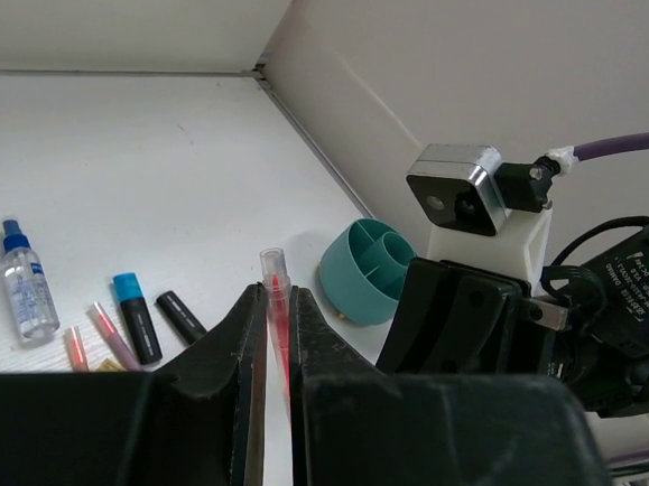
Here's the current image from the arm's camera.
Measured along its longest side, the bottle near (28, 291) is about thirteen centimetres.
